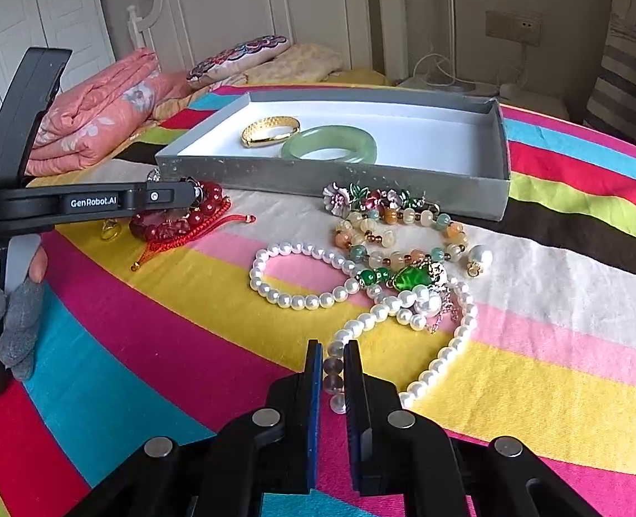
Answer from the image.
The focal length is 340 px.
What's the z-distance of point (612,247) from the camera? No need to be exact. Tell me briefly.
Along the camera's viewing axis, point (612,247) is 7 in out.

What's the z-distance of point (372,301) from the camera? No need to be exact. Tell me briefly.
Along the camera's viewing axis, point (372,301) is 7 in out.

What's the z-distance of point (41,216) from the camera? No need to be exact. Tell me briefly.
Along the camera's viewing axis, point (41,216) is 5 in out.

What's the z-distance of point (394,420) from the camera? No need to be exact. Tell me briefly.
Along the camera's viewing axis, point (394,420) is 3 in out.

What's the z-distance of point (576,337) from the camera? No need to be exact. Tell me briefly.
Along the camera's viewing axis, point (576,337) is 5 in out.

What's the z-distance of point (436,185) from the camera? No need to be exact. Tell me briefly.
Along the camera's viewing axis, point (436,185) is 8 in out.

